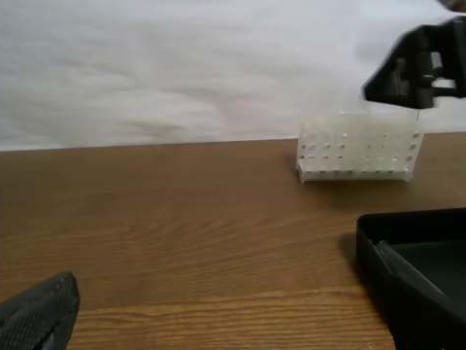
* **TCP to the black tray at (x=452, y=262) along tool axis:** 0.20 m.
* **the black tray at (x=452, y=262) left-right relation to gripper:** Right.
